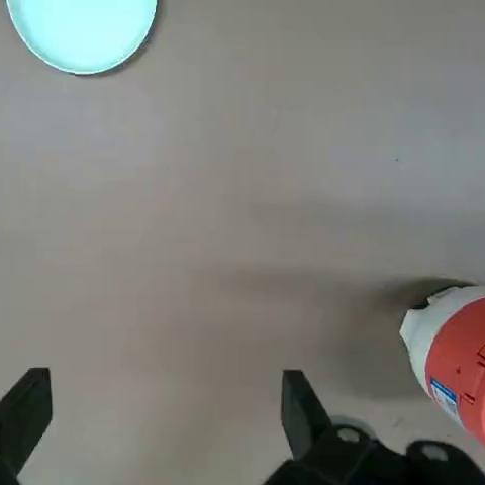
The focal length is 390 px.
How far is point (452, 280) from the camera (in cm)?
54.4
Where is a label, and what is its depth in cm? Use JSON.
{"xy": [445, 396], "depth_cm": 44.4}
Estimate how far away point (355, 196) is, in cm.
52.5
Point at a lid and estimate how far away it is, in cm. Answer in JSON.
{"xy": [79, 35], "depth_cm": 49.2}
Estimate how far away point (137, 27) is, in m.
0.485
